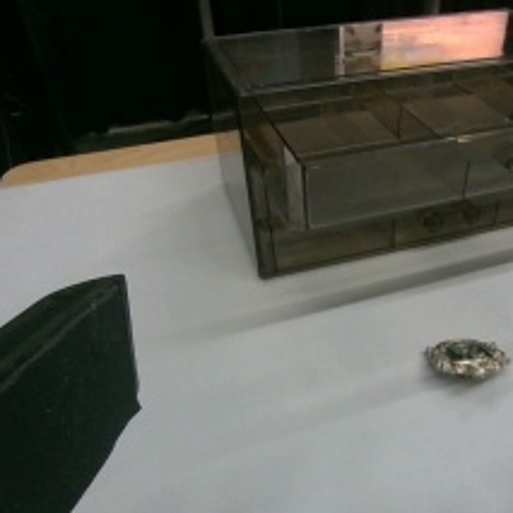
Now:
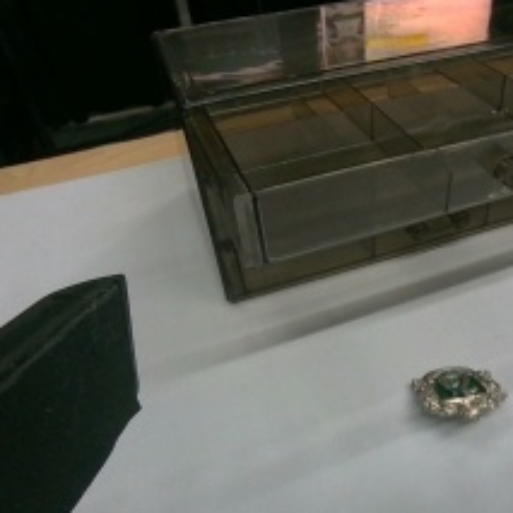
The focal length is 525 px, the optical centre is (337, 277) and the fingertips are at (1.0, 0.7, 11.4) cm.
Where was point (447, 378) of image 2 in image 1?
[457, 346]
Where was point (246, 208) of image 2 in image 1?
[296, 176]
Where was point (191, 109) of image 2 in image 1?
[244, 98]
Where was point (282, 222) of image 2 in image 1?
[324, 193]
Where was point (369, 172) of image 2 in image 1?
[398, 154]
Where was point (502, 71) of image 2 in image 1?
out of view
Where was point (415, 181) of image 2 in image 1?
[437, 166]
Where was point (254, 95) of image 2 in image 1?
[297, 90]
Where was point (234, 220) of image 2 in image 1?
[283, 189]
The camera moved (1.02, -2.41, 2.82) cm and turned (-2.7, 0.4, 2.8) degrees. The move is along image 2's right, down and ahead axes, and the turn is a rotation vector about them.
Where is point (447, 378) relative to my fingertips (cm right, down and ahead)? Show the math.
Same point in image 1: (457, 346)
Lens distortion: small
Corrected for the turn = (457, 346) rotated by (2.7, -0.4, -2.8) degrees = (455, 315)
Shift in y = 315 - 378 = -63 px
Pixels from centre = 315 - 277 = 38 px
Depth = (focal length · move down - pixels from centre · move ahead) / shift = (525 · (-2.41) - 38 · 2.82) / (-63) = (-1265.25 - 107.16) / (-63) = -1372.41 / (-63) = 21.8 cm
Right of the camera = (x - centre x) · depth / focal length = (447 - 337) · 21.8 / 525 = 4.6 cm
Down from the camera = (y - centre y) · depth / focal length = (378 - 277) · 21.8 / 525 = 4.2 cm
Offset = (right, down, depth) - fingertips = (4.6, 4.2, 21.8) - (1.0, 0.7, 11.4) = (3.6, 3.5, 10.4) cm
Would the fingertips close on that exact spot? no
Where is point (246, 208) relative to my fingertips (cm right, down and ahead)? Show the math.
Same point in image 1: (296, 176)
Lens distortion: small
Corrected for the turn = (296, 176) rotated by (2.7, -0.4, -2.8) degrees = (286, 152)
Shift in y = 152 - 208 = -56 px
Pixels from centre = 152 - 277 = -125 px
Depth = (focal length · move down - pixels from centre · move ahead) / shift = (525 · (-2.41) - (-125) · 2.82) / (-56) = (-1265.25 - (-352.5)) / (-56) = -912.75 / (-56) = 16.3 cm
Right of the camera = (x - centre x) · depth / focal length = (246 - 337) · 16.3 / 525 = -2.8 cm
Down from the camera = (y - centre y) · depth / focal length = (208 - 277) · 16.3 / 525 = -2.1 cm
Offset = (right, down, depth) - fingertips = (-2.8, -2.1, 16.3) - (1.0, 0.7, 11.4) = (-3.8, -2.8, 4.9) cm
Would the fingertips close on that exact spot? no
